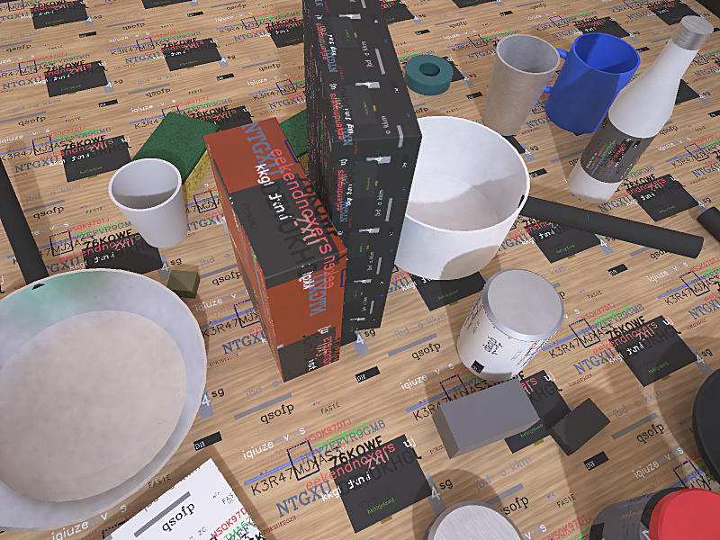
Relative to the camera, the pan at (x=87, y=384) sits at a depth of 0.495 metres.
Comparing how far the bottle at (x=636, y=116) and the mug at (x=587, y=85) are from the camera, the farther is the mug.
The nearer to the camera, of the point at (x=109, y=121) and the block at (x=484, y=418), is the block at (x=484, y=418).
Between the point at (x=694, y=310) and the point at (x=424, y=453), the one that lies farther from the camera is the point at (x=694, y=310).
Judging by eye, the point at (x=445, y=175) is 0.669 metres from the camera.
When the point at (x=112, y=430) and the point at (x=643, y=499) are compared by camera distance, the farther is the point at (x=112, y=430).
